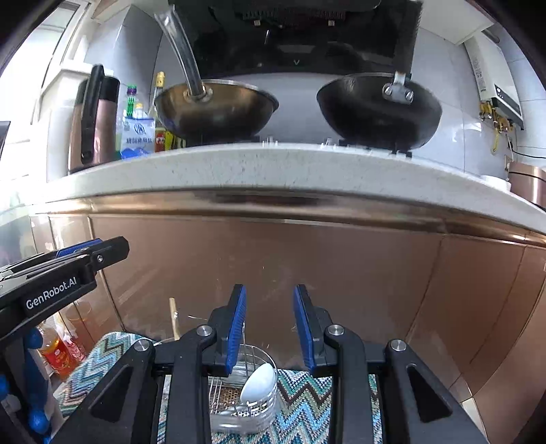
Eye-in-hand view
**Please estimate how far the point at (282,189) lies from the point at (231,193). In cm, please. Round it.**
6

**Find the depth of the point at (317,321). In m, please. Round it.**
0.09

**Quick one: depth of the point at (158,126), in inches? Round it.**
21

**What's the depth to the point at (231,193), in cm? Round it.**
23

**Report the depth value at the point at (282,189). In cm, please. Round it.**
21

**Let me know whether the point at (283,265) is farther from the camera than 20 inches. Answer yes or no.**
no

